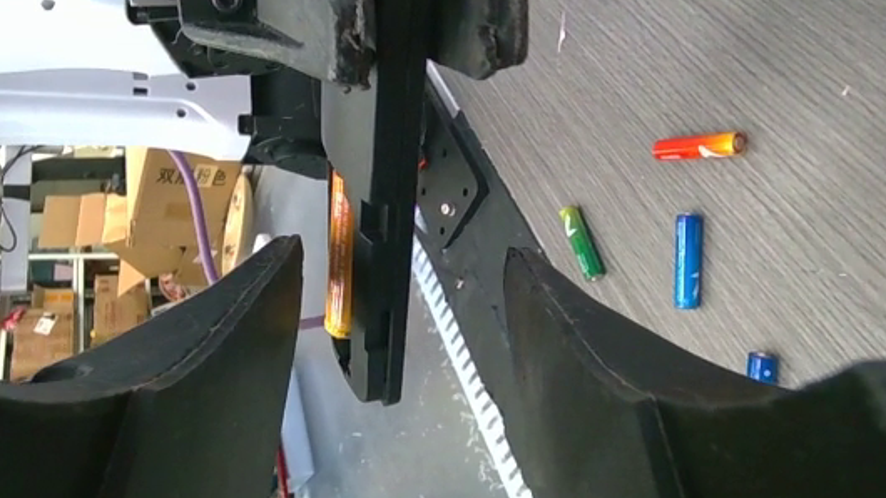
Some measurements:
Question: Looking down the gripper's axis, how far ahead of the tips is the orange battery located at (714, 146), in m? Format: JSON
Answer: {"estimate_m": 0.109}

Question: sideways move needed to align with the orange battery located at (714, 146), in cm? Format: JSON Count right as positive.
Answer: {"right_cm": 13.3}

